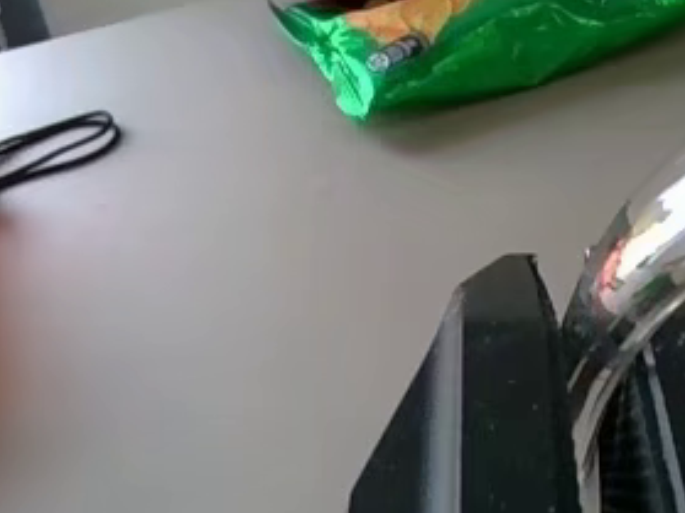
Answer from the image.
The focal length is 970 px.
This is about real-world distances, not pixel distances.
| direct distance pixel <487, 123>–pixel <497, 121> | 0.4 cm |
| direct distance pixel <281, 104>–pixel <659, 332> | 34.2 cm |
| direct distance pixel <219, 84>–pixel <35, 477> | 22.3 cm |
| viewer distance to pixel <281, 104> | 40.5 cm |
| pixel <639, 273> z distance from camera | 7.7 cm |
| pixel <659, 332> depth from viewpoint | 7.4 cm |
